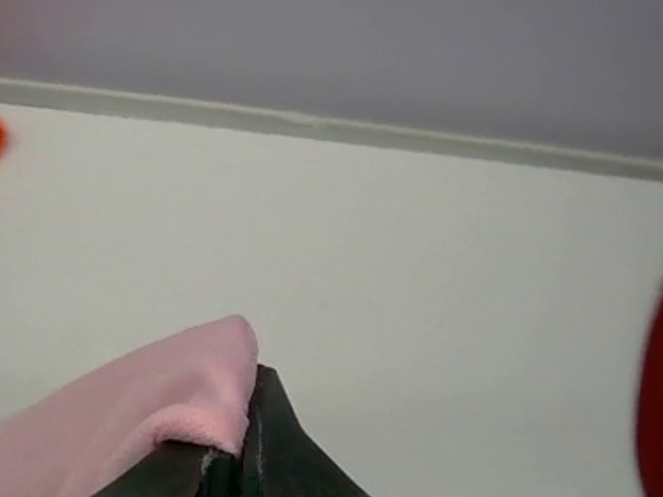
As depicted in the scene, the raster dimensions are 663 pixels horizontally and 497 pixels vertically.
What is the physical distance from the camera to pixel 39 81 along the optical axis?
2.403ft

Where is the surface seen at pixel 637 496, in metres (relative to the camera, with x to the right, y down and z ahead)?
(0.239, 0.194, 0.551)

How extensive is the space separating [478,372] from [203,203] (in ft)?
0.959

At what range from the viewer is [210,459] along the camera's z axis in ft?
0.303

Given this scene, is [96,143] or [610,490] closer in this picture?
[610,490]

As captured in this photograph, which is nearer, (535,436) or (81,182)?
(535,436)

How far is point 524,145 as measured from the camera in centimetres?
75.1

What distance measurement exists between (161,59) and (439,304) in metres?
0.365

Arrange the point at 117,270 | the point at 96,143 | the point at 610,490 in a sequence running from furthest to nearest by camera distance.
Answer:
the point at 96,143 → the point at 117,270 → the point at 610,490

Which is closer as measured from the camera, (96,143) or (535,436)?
(535,436)

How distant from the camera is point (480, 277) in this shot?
0.645m

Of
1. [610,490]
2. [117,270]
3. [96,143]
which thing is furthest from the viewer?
[96,143]

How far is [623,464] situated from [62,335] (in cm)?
47.0

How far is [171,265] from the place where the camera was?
24.25 inches

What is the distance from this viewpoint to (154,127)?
2.302ft

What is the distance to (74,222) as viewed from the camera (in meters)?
0.629

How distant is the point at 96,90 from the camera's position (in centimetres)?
73.3

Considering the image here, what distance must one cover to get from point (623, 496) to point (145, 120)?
551 millimetres

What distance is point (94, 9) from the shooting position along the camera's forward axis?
65.4cm

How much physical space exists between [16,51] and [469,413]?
22.27 inches

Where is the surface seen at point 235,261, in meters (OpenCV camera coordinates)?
(-0.087, 0.012, 0.626)

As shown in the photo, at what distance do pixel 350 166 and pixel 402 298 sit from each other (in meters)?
0.154

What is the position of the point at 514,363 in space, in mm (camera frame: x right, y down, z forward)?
(154, 99, 601)
